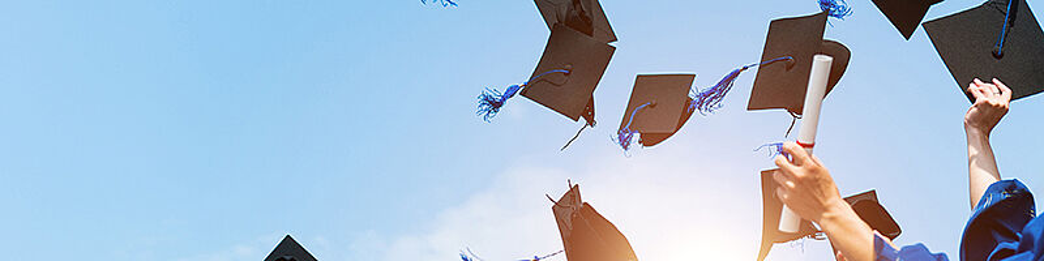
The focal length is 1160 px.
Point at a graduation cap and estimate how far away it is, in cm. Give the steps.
Position in the image: (560, 77)
Edges: (484, 118), (615, 47)
Apparent span = sqrt((615 - 484)^2 + (118 - 47)^2) = 149 px
Real span: about 39.0 cm
Depth = focal length * real span / apparent span = 1160 * 39.0 / 149 = 303.6 cm
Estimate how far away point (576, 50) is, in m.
3.04
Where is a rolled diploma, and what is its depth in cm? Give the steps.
Position in the image: (809, 124)
Edges: (787, 231), (824, 55)
Apparent span = sqrt((824 - 787)^2 + (231 - 55)^2) = 180 px
Real span: about 32.8 cm
Depth = focal length * real span / apparent span = 1160 * 32.8 / 180 = 211.4 cm
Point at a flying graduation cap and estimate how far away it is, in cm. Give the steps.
Position in the image: (798, 64)
Edges: (752, 110), (828, 12)
Apparent span = sqrt((828 - 752)^2 + (110 - 12)^2) = 124 px
Real span: about 31.2 cm
Depth = focal length * real span / apparent span = 1160 * 31.2 / 124 = 291.9 cm
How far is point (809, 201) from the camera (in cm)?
209.6
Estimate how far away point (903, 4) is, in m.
2.92
